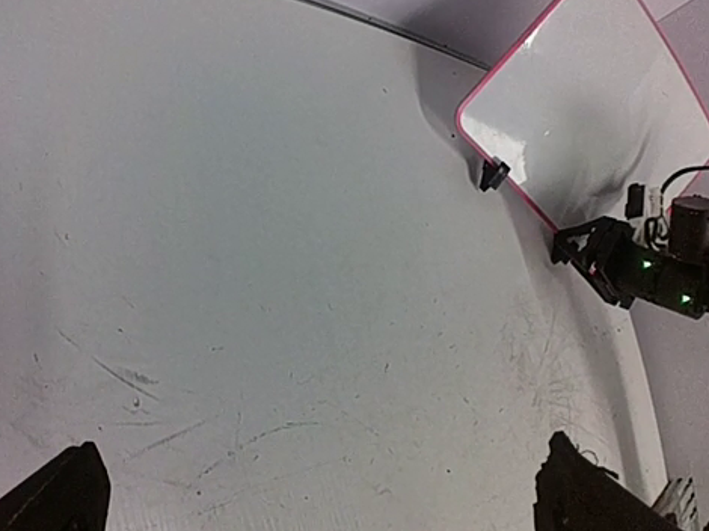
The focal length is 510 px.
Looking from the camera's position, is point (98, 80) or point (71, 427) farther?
point (98, 80)

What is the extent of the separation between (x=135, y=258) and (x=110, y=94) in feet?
0.40

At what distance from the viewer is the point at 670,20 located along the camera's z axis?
0.70m

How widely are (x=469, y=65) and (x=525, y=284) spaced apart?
0.33 metres

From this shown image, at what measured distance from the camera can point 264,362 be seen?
0.33 meters

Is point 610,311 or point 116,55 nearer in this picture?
point 116,55

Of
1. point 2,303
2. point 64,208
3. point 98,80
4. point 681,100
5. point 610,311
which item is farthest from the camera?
point 610,311

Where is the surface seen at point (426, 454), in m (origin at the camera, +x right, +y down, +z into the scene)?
(0.059, 0.154, 0.398)

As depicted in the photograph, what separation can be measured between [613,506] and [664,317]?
0.81 metres

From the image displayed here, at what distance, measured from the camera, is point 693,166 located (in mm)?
605

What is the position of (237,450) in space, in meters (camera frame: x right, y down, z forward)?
(-0.071, 0.116, 0.302)

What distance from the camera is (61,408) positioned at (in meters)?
0.24

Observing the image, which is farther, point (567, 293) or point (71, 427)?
point (567, 293)

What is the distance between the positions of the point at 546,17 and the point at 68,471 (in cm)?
57.7

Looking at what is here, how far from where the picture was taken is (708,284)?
0.44 m

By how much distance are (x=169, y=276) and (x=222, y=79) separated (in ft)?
0.58

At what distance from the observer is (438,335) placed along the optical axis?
0.45 metres

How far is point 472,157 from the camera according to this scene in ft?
1.94

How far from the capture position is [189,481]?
0.906 ft

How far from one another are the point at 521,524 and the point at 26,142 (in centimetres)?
52.5

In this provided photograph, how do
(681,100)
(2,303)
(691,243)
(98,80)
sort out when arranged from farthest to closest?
(681,100) > (691,243) > (98,80) > (2,303)

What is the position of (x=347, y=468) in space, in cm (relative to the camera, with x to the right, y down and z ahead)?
(-0.3, 14.4, 34.8)

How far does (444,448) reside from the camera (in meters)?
0.41
